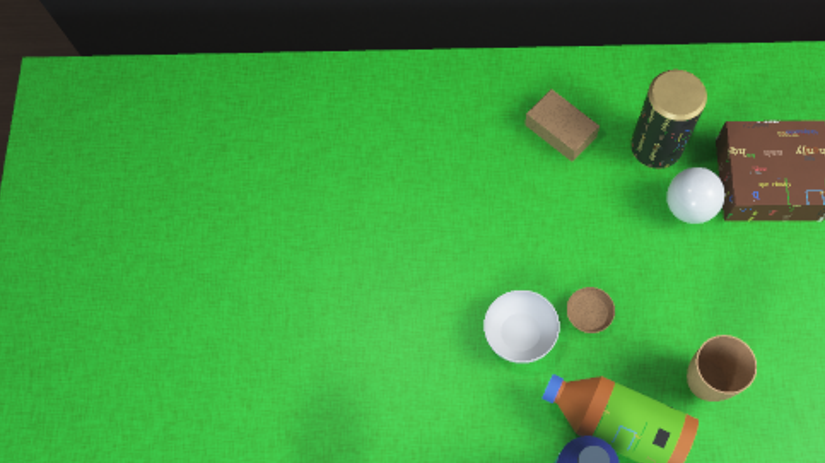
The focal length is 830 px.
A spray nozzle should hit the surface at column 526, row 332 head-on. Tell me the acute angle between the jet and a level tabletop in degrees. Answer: 90
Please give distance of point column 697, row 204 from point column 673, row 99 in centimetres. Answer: 12.2
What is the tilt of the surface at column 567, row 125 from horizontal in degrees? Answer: 0
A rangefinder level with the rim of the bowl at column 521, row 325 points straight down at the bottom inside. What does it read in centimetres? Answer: 2.5
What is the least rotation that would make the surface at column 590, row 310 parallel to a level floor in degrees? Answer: 0
